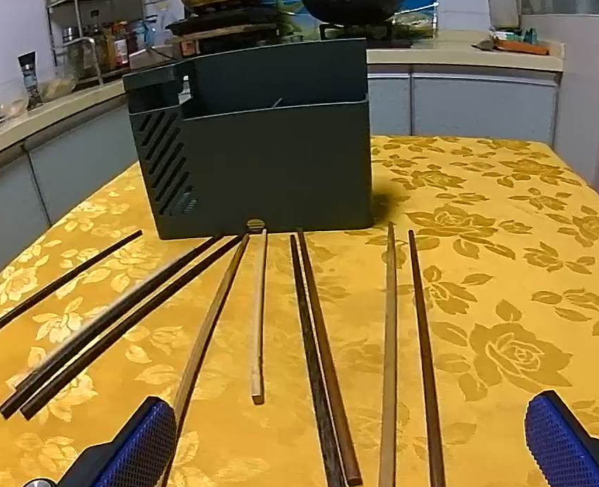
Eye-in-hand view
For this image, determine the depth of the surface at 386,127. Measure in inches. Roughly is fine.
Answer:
roughly 43 in
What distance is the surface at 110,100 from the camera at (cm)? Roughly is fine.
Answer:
roughly 111 cm
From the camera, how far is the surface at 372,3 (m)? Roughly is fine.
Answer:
roughly 1.09 m
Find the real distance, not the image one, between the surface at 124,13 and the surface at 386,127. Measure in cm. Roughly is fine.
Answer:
roughly 121 cm
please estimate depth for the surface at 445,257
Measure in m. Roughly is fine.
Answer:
roughly 0.32 m
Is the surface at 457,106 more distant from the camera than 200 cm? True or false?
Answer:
false
